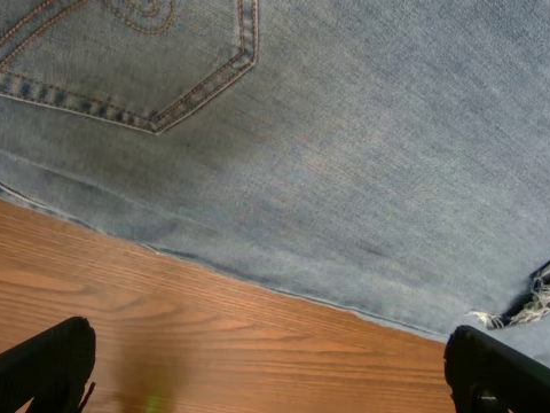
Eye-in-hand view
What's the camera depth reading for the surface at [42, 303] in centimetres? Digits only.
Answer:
27.8
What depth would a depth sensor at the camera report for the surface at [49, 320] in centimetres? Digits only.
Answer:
28.8
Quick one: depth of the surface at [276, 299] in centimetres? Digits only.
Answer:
29.7
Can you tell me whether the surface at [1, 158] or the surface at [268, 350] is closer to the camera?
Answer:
surface at [1, 158]
